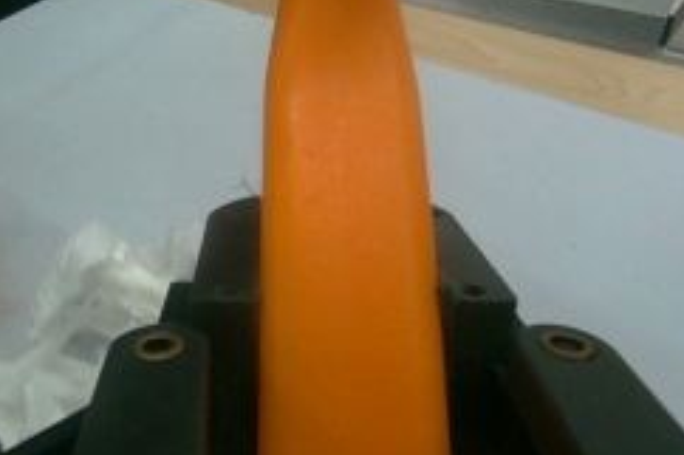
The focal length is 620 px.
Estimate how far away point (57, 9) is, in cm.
52.5
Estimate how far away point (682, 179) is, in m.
0.283
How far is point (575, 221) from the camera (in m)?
0.273
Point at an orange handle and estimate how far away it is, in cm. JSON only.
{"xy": [351, 391], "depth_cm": 7.1}
